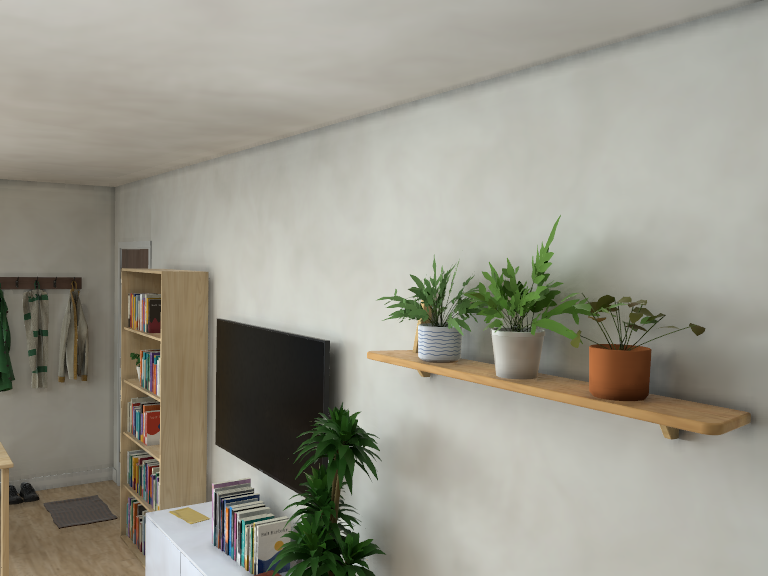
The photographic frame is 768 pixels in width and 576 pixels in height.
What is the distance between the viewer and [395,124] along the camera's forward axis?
2.79 meters

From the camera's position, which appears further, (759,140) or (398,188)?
(398,188)

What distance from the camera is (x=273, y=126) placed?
3270 mm

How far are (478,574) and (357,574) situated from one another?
2.170ft

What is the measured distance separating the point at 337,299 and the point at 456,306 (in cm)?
93.5

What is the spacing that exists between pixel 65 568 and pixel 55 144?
2595 millimetres

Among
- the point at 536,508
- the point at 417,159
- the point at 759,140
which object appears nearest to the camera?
the point at 759,140

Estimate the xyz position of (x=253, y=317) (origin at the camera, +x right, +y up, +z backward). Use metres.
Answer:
(-0.694, -0.157, -3.898)

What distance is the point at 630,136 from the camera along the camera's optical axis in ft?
6.26

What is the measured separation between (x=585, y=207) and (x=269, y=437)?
6.914 ft

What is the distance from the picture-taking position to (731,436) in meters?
1.68

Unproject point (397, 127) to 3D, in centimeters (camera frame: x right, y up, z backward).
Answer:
(5.1, 60.9, -278.3)

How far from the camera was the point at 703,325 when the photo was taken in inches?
68.44

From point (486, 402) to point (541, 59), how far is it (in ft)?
3.51

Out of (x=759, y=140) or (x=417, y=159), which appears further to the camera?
(x=417, y=159)

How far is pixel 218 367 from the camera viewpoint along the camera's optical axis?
161.43 inches

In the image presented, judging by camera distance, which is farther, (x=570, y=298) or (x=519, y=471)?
(x=519, y=471)

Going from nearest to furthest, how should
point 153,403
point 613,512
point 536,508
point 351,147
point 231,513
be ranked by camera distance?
point 613,512 < point 536,508 < point 351,147 < point 231,513 < point 153,403

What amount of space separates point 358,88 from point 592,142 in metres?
0.88

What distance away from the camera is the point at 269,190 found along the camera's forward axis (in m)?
3.73

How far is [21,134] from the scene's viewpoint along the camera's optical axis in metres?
3.62

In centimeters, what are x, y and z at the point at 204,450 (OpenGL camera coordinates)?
(-108.8, -98.5, -444.4)

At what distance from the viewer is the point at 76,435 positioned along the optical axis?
6192 mm
